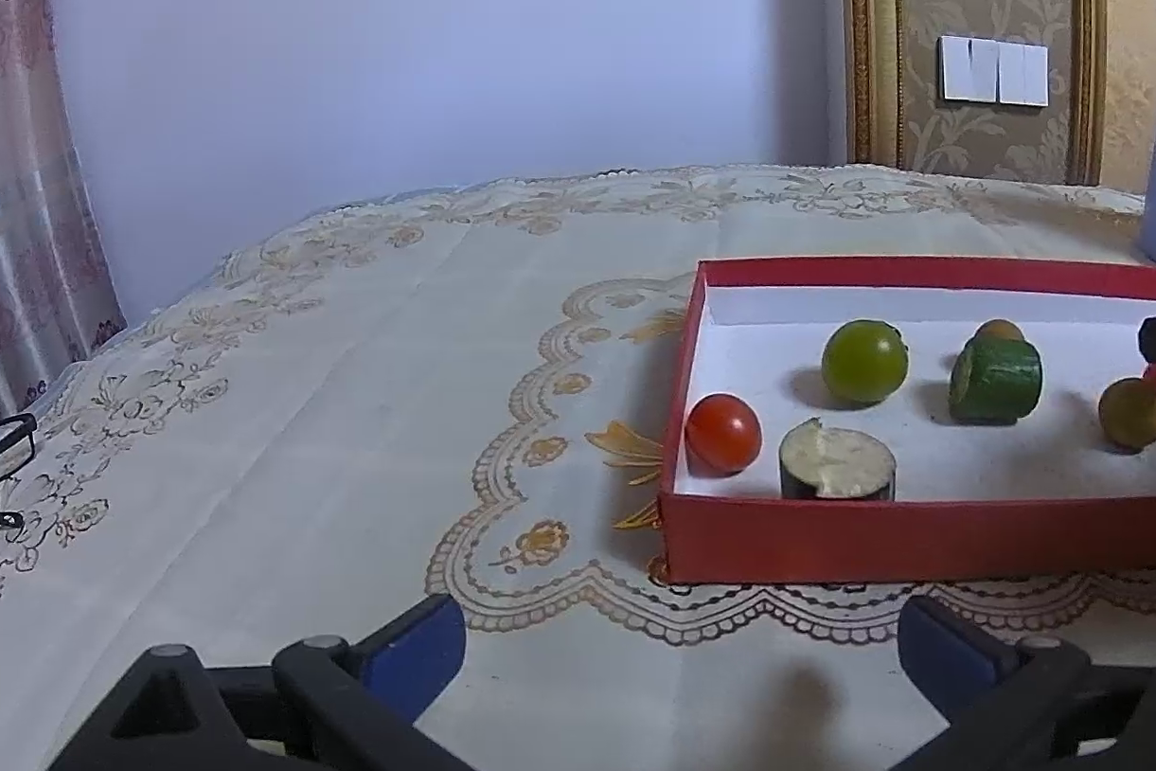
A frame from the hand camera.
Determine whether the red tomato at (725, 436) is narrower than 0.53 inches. no
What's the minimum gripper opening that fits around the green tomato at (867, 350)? 1.4 inches
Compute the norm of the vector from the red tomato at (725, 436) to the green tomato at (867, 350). 2.8 inches
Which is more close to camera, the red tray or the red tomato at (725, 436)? the red tomato
